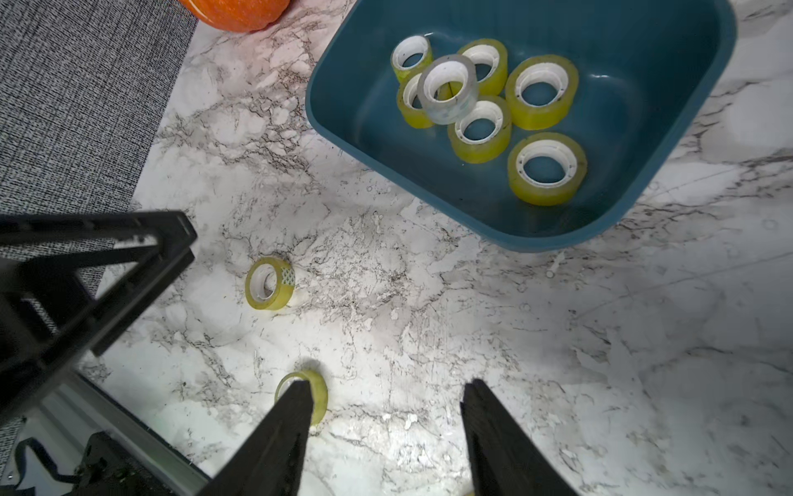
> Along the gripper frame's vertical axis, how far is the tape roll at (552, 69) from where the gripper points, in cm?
up by 10.3
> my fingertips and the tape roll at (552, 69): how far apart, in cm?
24.0
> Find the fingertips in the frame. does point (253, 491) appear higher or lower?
lower
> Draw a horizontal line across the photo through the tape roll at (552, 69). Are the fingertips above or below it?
below
